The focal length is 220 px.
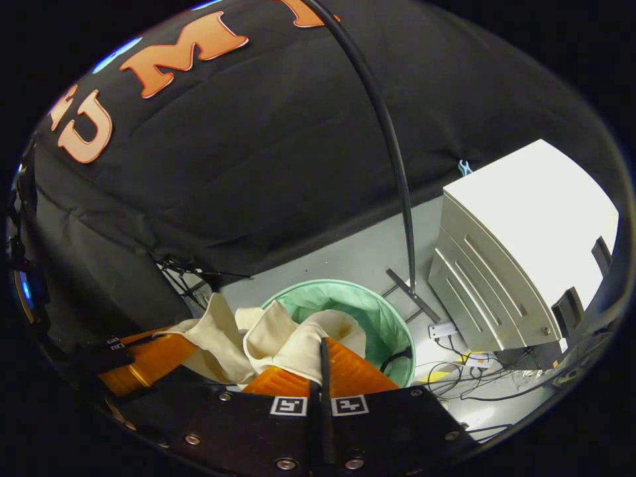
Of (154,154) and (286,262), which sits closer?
(154,154)

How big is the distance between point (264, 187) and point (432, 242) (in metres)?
0.809

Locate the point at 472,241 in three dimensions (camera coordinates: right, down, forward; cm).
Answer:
(32.1, 0.5, 35.3)

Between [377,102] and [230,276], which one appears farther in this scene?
[230,276]

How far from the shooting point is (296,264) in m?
1.137

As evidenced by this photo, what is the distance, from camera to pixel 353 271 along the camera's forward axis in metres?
0.980

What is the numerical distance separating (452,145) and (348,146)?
575 millimetres

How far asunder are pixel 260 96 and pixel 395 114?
0.511 meters

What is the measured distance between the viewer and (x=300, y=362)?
10.3cm

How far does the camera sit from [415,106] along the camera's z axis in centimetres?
63.1

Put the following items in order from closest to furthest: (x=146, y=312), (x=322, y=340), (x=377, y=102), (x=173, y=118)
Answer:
(x=322, y=340) → (x=377, y=102) → (x=173, y=118) → (x=146, y=312)

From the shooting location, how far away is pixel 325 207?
37.96 inches

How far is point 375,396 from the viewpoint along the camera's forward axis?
0.062 meters

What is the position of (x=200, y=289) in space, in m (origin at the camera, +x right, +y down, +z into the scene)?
(-0.794, 0.385, 1.232)

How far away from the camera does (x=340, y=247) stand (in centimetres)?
109.3

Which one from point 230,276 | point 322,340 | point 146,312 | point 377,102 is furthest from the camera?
point 230,276

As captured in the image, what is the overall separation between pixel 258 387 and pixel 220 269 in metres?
1.146

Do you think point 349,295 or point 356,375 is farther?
point 349,295

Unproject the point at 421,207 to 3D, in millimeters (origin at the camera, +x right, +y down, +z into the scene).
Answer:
(562, -193, 1045)

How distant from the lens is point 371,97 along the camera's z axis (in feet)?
0.701

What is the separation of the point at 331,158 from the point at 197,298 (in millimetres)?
1131

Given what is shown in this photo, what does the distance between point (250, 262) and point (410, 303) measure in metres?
0.834

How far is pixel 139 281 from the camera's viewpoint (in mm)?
758
